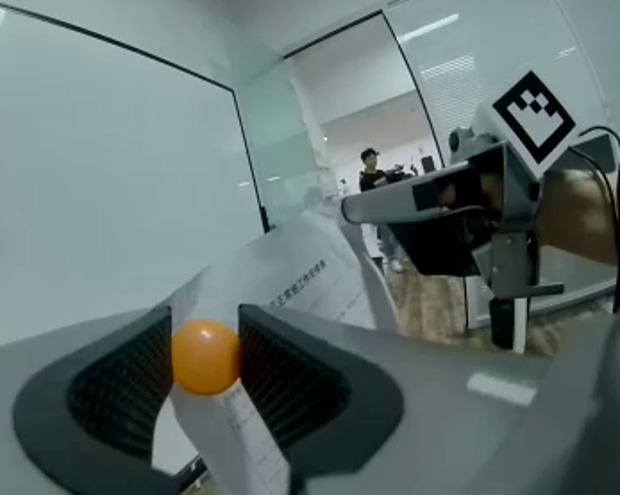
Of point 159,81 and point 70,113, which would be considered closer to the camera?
point 70,113

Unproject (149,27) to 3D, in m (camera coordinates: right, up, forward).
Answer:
(-0.770, 1.146, 0.921)

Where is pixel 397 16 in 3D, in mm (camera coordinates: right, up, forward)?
(794, 1612, 1623)

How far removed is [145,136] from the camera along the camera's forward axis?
0.59 metres

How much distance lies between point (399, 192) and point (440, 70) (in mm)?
2062

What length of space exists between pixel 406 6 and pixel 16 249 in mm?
2545

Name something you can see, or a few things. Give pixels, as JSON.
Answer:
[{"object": "ball", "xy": [206, 358]}, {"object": "sheet", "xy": [306, 285]}]

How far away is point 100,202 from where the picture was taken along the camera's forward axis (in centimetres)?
47.0

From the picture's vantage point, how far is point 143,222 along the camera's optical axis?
586mm

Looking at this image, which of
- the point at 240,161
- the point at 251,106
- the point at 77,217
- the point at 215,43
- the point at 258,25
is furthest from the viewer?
the point at 258,25

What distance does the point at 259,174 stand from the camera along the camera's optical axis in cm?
126.3

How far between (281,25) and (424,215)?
2508mm

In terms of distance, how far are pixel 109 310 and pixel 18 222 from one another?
0.892 ft

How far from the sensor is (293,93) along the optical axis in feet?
6.55

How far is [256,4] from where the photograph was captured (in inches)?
72.07

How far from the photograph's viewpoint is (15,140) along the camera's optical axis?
10.75 inches

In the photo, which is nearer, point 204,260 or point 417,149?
point 204,260

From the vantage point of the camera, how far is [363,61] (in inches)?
100.49
